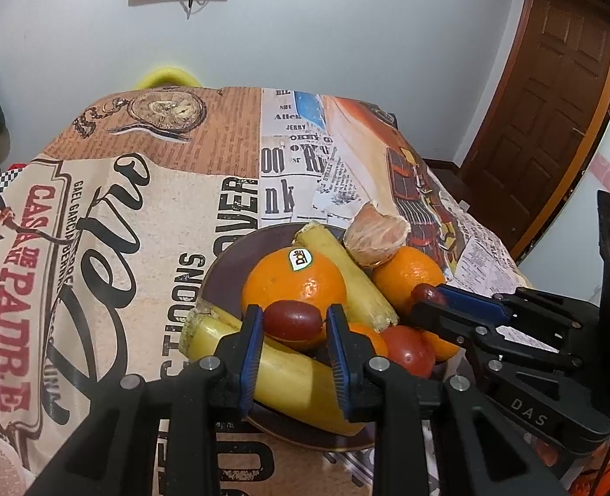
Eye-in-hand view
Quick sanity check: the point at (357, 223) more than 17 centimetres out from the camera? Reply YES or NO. YES
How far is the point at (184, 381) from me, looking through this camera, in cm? Depth: 6.6 centimetres.
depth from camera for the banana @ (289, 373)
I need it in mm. About 122 millimetres from the camera.
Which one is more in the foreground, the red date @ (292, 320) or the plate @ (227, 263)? It's the red date.
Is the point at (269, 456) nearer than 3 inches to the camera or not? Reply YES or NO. NO
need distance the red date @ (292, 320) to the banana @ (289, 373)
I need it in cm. Around 3.5 centimetres, point to point.
